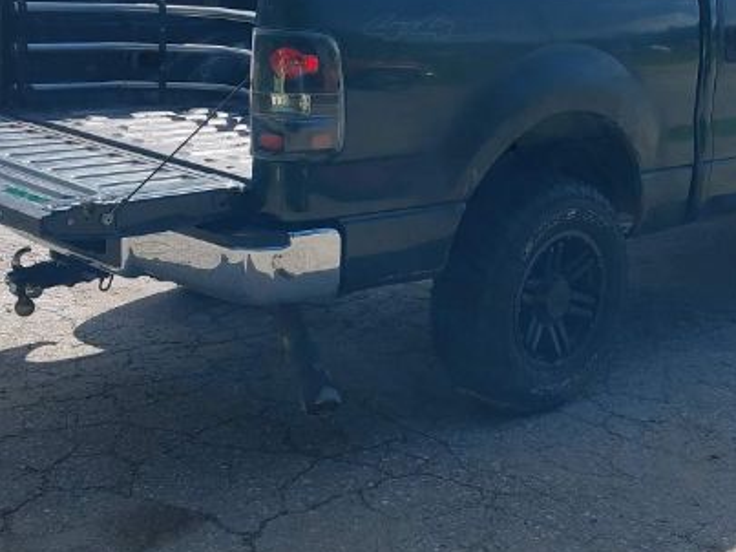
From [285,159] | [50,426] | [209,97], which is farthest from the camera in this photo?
[209,97]

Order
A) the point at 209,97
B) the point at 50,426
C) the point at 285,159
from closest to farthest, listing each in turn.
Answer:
1. the point at 285,159
2. the point at 50,426
3. the point at 209,97

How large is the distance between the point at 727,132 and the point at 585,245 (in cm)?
105

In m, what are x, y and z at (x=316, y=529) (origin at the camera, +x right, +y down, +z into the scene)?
(-0.15, 0.75, 3.96)

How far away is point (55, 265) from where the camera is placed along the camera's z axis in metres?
4.94

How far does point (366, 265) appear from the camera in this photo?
414 centimetres

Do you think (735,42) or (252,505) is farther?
(735,42)

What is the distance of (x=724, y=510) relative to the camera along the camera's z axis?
162 inches

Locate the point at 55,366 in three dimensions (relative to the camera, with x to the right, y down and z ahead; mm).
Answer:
(-1230, 351, 5264)

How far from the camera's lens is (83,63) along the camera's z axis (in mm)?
5523

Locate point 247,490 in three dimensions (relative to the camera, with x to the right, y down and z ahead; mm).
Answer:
(-377, 674, 4210)

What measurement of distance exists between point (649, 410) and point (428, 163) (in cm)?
145

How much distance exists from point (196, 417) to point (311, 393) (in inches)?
29.5

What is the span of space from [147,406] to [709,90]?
101 inches

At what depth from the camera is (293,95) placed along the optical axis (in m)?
3.82

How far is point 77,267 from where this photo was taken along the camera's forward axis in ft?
16.1

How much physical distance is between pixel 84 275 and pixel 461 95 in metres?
1.62

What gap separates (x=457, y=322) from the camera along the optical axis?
4526 millimetres

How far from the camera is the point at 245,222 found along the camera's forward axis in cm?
398

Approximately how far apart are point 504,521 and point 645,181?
1651mm

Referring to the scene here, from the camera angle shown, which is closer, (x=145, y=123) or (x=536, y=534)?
(x=536, y=534)

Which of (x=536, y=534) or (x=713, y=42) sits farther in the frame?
(x=713, y=42)

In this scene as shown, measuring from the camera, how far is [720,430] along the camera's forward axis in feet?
15.6
